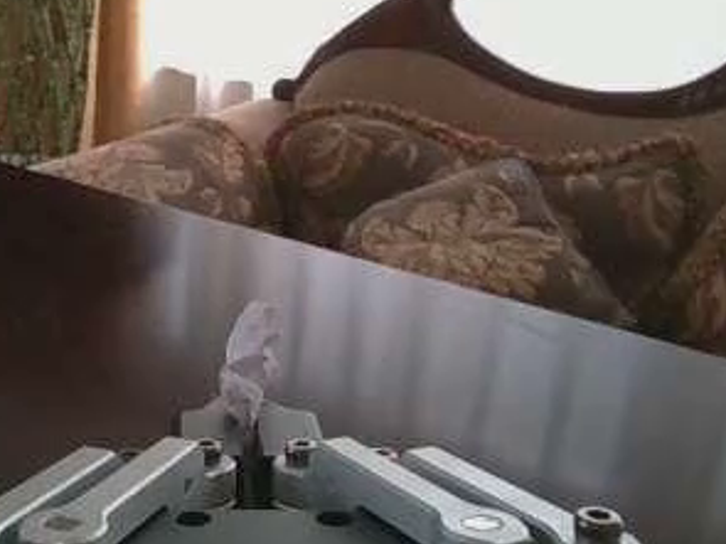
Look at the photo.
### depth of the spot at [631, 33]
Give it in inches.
87.9

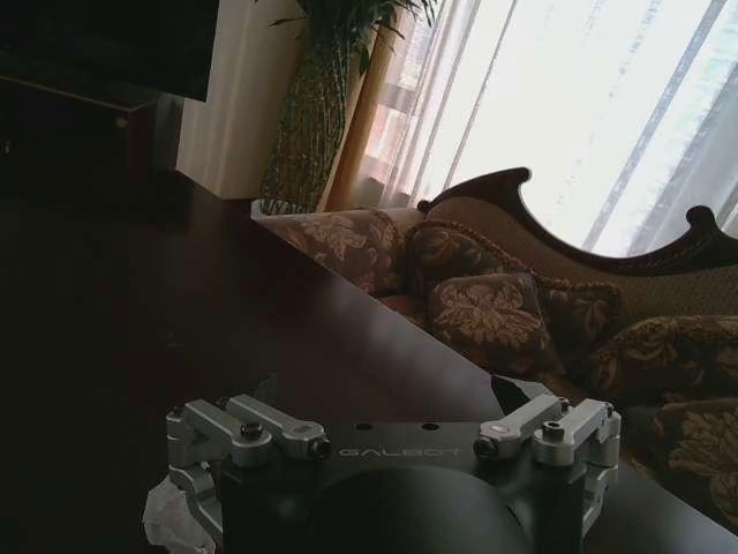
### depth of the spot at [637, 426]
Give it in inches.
41.9

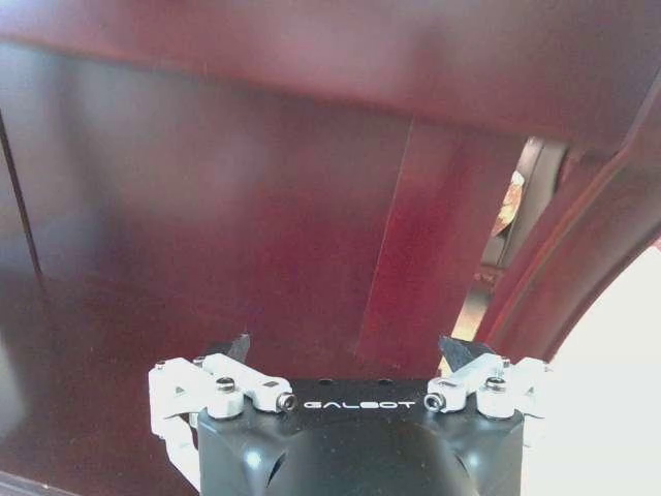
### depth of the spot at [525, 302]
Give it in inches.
14.4

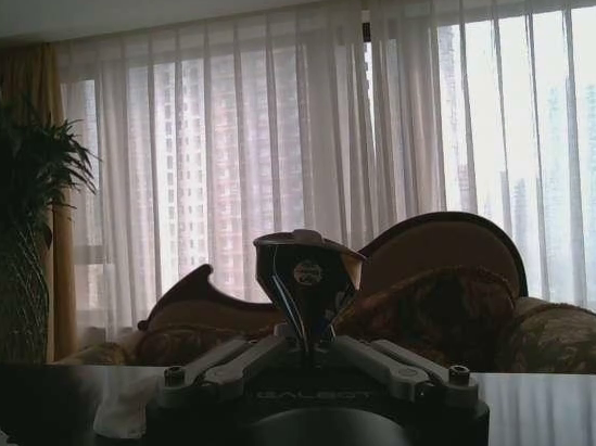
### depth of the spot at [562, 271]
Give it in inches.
87.6

